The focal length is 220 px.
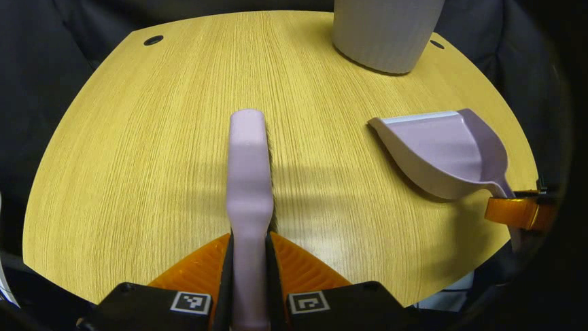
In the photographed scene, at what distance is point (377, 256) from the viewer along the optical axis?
0.176 metres

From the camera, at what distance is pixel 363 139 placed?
0.787ft

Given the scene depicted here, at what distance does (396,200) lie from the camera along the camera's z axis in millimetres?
209

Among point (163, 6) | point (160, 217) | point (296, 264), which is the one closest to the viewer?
point (296, 264)

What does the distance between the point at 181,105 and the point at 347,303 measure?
0.937 ft

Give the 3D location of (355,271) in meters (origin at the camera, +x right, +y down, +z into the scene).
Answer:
(0.059, 0.106, 0.167)

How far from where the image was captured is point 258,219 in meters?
0.147

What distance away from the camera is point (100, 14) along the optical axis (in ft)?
1.143

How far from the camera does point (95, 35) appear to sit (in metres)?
0.406

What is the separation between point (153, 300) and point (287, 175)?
0.170 meters

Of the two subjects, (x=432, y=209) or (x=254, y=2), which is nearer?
(x=432, y=209)

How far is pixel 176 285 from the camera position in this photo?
0.082 metres

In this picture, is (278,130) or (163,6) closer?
(278,130)

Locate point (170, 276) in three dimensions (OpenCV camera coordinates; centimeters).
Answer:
(-6.0, 6.9, 8.6)

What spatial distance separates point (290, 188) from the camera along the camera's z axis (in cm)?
20.6

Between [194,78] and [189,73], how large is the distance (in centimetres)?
1.8

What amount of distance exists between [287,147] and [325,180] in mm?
55

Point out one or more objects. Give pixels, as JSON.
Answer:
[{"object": "wooden desktop", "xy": [160, 124]}, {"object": "small broom", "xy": [249, 172]}, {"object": "dustpan", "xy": [442, 148]}, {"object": "bin", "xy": [385, 9]}]
